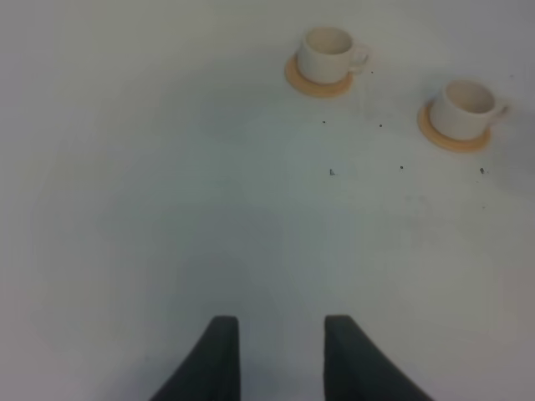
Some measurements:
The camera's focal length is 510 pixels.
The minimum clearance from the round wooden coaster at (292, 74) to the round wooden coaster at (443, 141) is 73 mm.
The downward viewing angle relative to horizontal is 52 deg.
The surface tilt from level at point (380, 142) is 0 deg.
